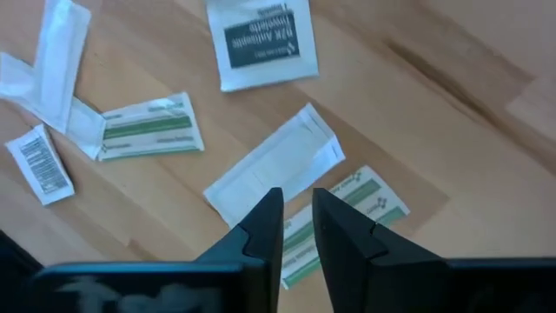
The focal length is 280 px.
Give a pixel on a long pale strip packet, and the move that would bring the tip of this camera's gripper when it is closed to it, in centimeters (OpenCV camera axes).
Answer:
[274, 169], offset (-1.2, -1.0, 5.0)

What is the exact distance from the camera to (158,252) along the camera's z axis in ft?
0.686

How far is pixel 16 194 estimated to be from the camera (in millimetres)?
244

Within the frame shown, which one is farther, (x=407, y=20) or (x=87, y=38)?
(x=87, y=38)

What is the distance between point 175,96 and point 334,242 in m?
0.126

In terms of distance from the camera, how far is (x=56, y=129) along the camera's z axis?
205 millimetres

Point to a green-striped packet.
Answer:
(348, 196)

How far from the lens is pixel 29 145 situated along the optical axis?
21.7 cm

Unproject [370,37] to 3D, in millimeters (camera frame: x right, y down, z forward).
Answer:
(42, -52, 125)

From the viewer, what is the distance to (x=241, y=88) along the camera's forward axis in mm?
150

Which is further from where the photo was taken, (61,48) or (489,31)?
(61,48)

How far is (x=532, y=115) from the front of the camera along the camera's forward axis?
0.115m

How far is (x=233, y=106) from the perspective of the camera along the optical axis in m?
0.156

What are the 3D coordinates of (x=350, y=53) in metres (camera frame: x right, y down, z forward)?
(0.034, -0.046, 0.129)

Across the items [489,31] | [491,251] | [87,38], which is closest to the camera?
[489,31]

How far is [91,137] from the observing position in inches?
7.68

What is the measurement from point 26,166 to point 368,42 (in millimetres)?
270

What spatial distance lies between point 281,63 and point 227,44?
1.21 inches

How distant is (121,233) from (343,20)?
0.212 m
